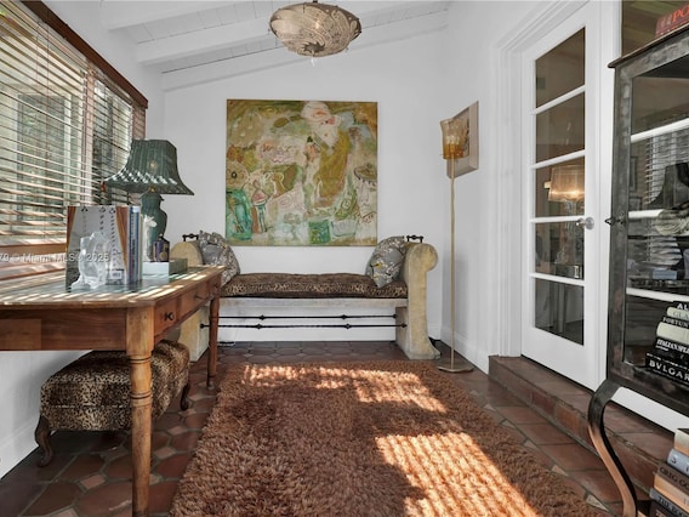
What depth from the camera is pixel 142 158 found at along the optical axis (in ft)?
7.69

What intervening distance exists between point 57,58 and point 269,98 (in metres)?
2.22

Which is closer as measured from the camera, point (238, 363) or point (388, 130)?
point (238, 363)

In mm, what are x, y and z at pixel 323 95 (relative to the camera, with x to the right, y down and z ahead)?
(-206, -1575, 4417)

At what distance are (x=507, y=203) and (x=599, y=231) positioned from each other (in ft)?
3.01

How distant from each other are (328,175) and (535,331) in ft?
7.77

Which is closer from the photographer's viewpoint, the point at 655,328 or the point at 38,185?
the point at 655,328

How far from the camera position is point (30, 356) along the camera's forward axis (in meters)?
2.00

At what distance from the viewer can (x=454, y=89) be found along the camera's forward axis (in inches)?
160

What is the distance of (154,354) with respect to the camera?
212 cm

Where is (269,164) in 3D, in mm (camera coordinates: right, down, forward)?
(-711, -896, 4356)

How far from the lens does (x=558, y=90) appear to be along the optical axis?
2.74m

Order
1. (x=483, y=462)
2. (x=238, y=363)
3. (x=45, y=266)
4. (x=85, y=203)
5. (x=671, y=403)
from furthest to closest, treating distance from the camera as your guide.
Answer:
(x=238, y=363) > (x=85, y=203) > (x=45, y=266) > (x=483, y=462) > (x=671, y=403)

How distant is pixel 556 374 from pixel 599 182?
112cm

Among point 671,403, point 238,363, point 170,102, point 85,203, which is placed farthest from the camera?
point 170,102

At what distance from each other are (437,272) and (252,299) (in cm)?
180

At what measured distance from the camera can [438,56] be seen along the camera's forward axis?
4466 millimetres

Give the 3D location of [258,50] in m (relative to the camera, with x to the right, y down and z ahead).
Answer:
(-0.78, -1.88, 4.14)

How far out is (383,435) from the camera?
6.99 feet

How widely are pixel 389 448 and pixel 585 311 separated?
1280 millimetres

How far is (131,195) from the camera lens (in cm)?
360

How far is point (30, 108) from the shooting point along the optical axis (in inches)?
82.8

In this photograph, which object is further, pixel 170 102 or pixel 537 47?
pixel 170 102
